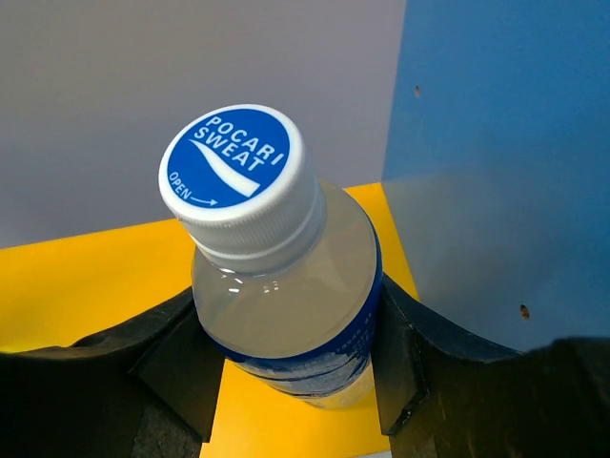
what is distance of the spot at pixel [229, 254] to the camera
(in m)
0.076 m
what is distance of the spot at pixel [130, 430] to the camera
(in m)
0.068 m
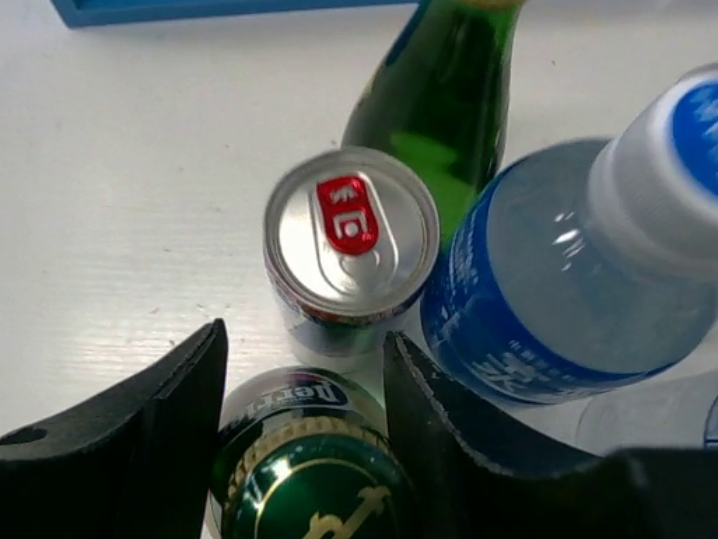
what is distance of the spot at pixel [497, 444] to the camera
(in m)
0.075 m
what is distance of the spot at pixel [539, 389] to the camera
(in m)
0.146 m
